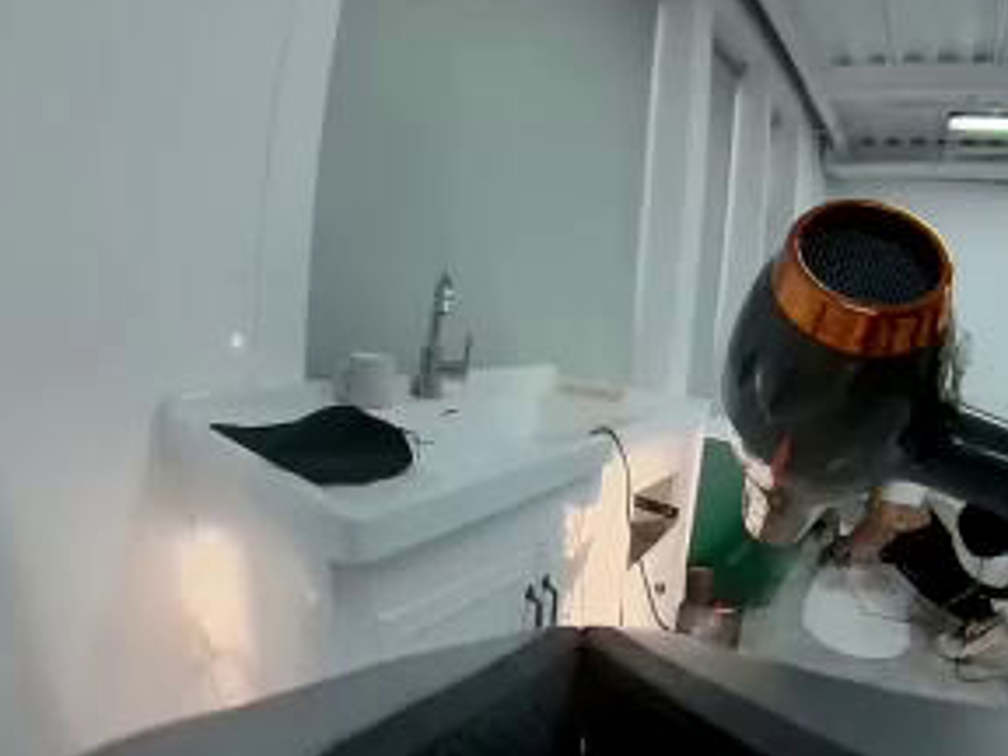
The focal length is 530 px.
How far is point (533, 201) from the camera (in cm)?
154.8
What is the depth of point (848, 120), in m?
3.995
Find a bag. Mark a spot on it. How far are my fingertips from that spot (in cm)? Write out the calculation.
Where the fingertips would meet: at (610, 613), depth ≈ 11.0 cm
Bag: at (320, 446), depth ≈ 60.7 cm
Ahead = object depth − fingertip depth = 60.7 − 11.0 = 49.7 cm
Right of the fingertips ≈ -31.8 cm
Down from the fingertips ≈ 3.9 cm
Distance = √(ahead² + right² + down²) = √(49.7² + (-31.8)² + 3.9²) = 59.1 cm
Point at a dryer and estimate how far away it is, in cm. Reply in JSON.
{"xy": [852, 330], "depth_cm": 16.0}
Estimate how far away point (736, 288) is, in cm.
290.4
